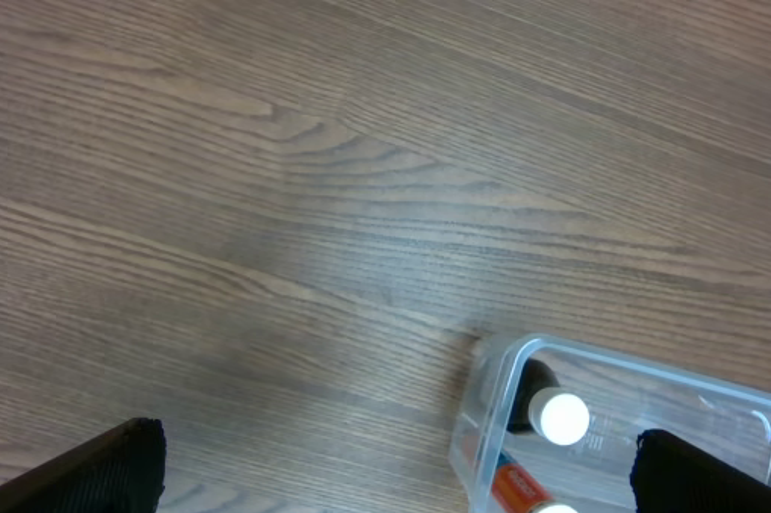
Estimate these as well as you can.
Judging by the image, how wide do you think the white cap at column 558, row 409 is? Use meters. Close to 0.036 m.
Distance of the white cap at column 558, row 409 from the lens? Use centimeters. Roughly 28.0 cm from the viewpoint.
